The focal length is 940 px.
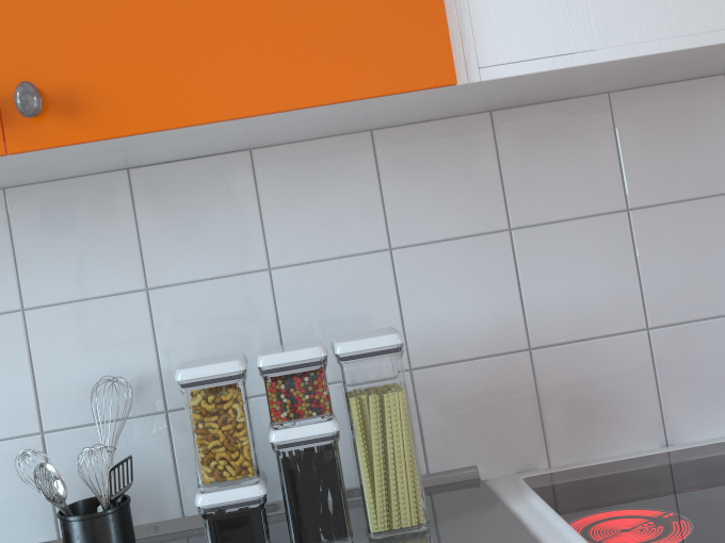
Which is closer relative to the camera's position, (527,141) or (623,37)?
(623,37)

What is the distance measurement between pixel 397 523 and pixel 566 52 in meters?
0.63

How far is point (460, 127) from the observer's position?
1451 millimetres

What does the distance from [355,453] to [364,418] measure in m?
0.05

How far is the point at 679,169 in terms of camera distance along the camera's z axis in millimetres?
1486

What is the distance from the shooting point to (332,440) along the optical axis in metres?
1.23

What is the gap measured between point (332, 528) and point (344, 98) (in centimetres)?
56

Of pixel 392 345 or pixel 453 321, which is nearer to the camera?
pixel 392 345

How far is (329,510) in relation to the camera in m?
1.24

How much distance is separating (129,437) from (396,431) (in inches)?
17.0

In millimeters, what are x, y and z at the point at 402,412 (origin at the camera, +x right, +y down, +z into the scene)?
(51, 183, 1243)

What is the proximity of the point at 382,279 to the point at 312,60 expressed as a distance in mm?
462

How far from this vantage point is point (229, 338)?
1.42 m

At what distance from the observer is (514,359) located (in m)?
1.47

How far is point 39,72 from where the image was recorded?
1.04 meters

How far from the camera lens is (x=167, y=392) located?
1.42 m

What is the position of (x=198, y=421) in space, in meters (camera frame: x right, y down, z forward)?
(-0.21, 0.19, 1.22)

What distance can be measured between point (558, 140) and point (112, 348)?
75cm

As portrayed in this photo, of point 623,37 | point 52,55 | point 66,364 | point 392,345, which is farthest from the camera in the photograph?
point 66,364

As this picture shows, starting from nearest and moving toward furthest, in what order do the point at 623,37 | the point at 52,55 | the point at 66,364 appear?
the point at 52,55
the point at 623,37
the point at 66,364

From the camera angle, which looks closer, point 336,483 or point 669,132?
point 336,483

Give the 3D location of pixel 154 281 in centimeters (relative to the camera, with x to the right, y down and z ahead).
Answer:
(-31, 2, 141)

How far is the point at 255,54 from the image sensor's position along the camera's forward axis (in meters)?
1.06
